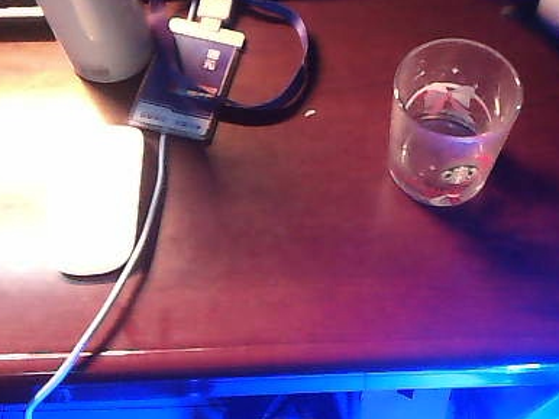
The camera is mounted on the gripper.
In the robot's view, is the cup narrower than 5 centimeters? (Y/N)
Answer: N
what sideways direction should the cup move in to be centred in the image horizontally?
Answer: left
